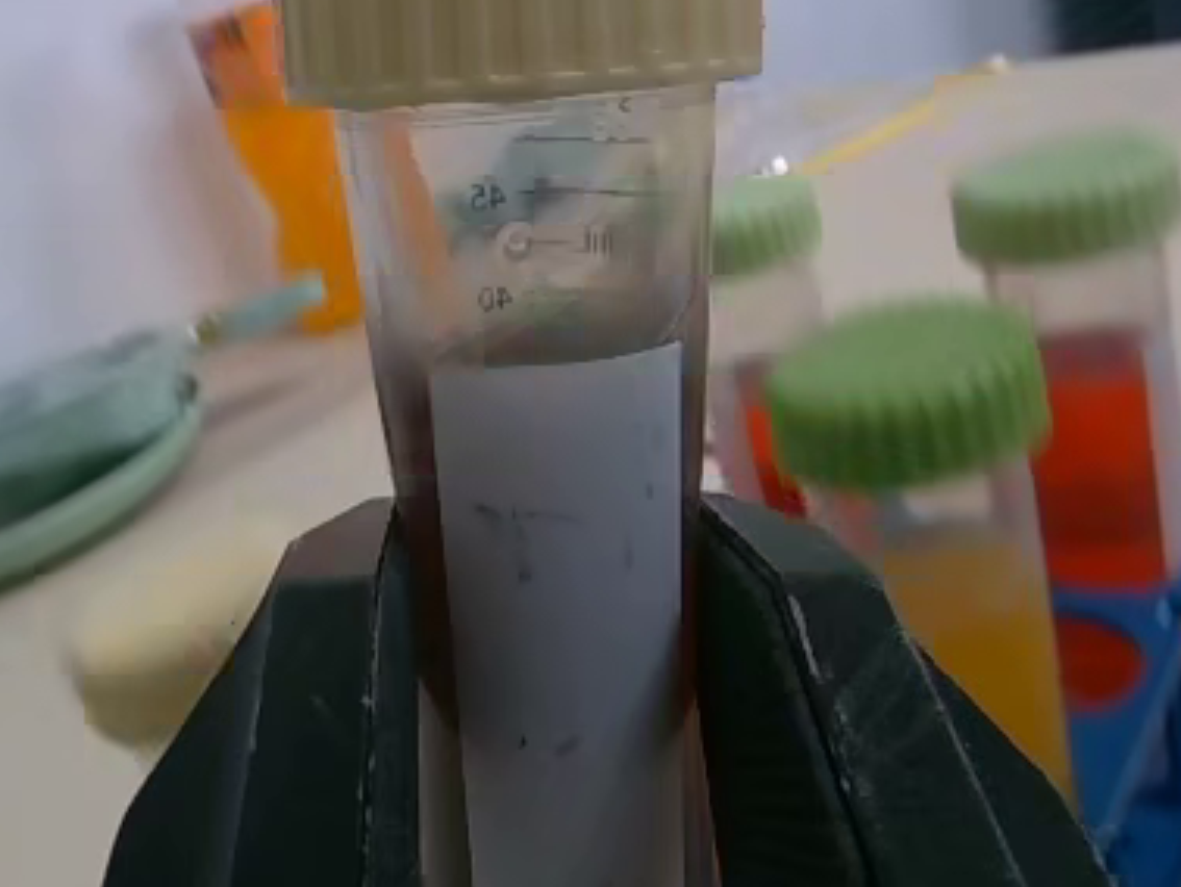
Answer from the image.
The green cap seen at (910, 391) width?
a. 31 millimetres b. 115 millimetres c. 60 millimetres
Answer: a. 31 millimetres
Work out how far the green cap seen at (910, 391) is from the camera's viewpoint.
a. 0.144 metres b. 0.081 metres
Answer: a. 0.144 metres
